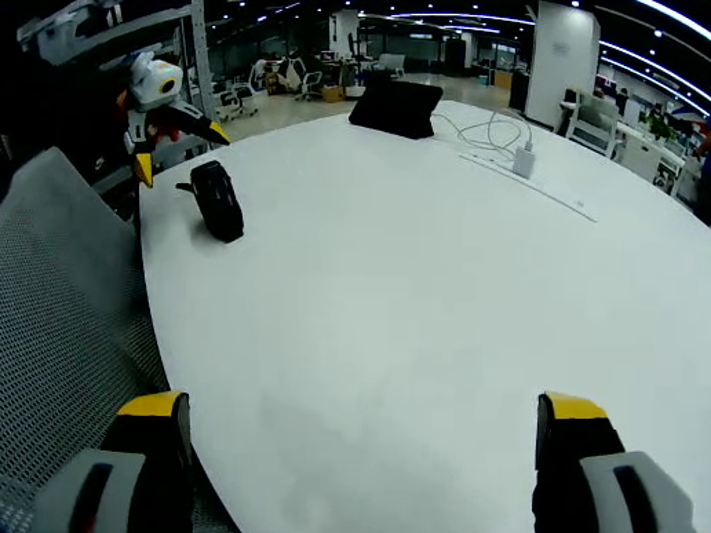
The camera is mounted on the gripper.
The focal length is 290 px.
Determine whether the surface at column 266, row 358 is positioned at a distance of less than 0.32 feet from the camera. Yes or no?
no
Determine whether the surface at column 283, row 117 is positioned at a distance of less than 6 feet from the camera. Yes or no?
no
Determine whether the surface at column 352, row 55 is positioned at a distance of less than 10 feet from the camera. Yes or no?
no
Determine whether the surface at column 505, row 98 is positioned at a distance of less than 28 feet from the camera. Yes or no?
yes
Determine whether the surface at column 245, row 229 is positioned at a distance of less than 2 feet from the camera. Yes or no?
yes
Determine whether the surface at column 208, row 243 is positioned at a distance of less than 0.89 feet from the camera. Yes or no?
no
